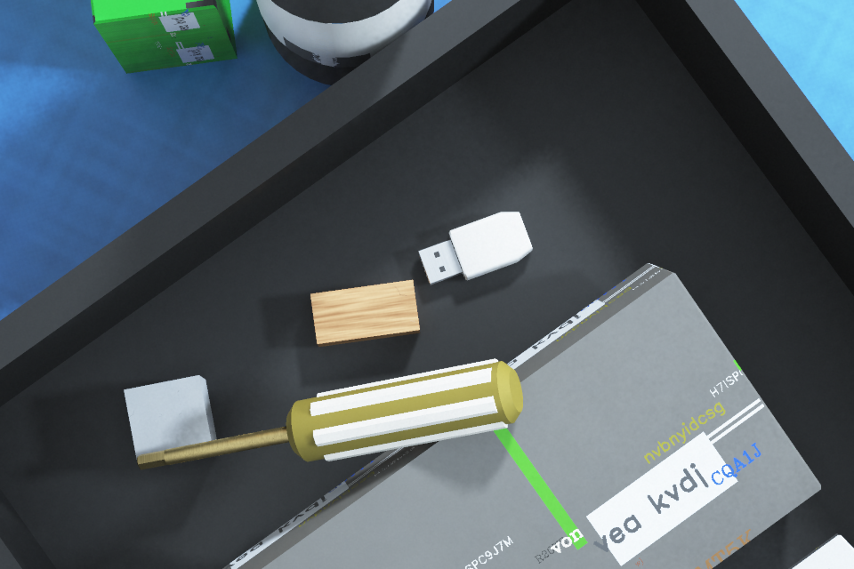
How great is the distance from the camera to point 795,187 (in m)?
0.89

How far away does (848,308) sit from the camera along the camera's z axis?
91.8cm

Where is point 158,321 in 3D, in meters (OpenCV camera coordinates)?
(-0.092, 0.013, 0.918)

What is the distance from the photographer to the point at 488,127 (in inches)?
36.38

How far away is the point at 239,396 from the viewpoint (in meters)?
0.92

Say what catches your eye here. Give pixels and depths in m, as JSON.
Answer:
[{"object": "screwdriver", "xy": [380, 416], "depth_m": 0.850}, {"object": "block", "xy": [365, 313], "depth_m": 0.904}]

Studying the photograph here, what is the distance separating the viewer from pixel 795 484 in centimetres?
87.3

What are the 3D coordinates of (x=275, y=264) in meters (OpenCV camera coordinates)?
(-0.052, -0.007, 0.920)

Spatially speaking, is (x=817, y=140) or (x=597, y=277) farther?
(x=597, y=277)

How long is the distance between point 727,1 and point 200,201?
17.9cm

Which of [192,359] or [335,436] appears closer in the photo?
[335,436]

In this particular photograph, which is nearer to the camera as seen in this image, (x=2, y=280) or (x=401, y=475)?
(x=401, y=475)

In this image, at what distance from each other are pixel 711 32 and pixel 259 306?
184mm

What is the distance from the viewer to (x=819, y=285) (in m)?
0.92

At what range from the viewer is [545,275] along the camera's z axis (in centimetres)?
91.9

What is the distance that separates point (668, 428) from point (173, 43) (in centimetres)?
20.6

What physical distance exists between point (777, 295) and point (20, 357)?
258mm

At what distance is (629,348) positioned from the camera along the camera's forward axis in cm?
86.2
